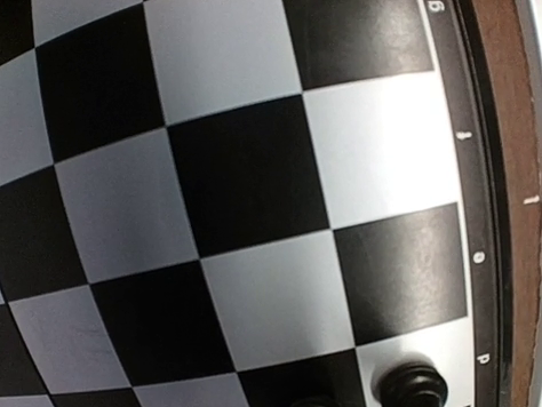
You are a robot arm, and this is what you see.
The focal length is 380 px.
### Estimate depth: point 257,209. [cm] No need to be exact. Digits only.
9

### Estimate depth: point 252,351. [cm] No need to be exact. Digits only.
9

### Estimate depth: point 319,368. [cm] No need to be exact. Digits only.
9

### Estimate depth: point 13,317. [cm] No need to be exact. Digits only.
9

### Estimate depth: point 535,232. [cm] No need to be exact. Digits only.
10

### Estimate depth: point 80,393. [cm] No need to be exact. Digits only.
10

